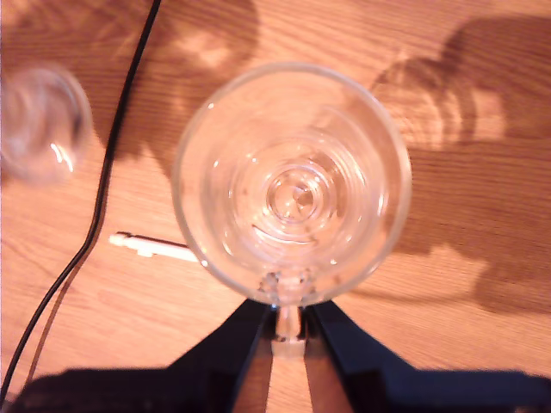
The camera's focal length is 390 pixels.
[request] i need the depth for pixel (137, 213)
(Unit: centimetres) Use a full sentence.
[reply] Looking through the camera, pixel (137, 213) is about 27.3 centimetres away.
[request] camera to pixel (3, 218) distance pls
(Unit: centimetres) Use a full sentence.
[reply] Pixel (3, 218) is at a depth of 29.1 centimetres.
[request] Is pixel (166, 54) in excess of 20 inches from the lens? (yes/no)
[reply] no
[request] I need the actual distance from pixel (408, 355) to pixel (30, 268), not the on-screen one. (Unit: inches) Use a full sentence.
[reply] The vector from pixel (408, 355) to pixel (30, 268) has a length of 10.8 inches.
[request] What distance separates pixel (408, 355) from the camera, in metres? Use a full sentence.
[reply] Seen from the camera, pixel (408, 355) lies at a depth of 0.251 metres.
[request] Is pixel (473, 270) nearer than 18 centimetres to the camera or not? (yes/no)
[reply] no
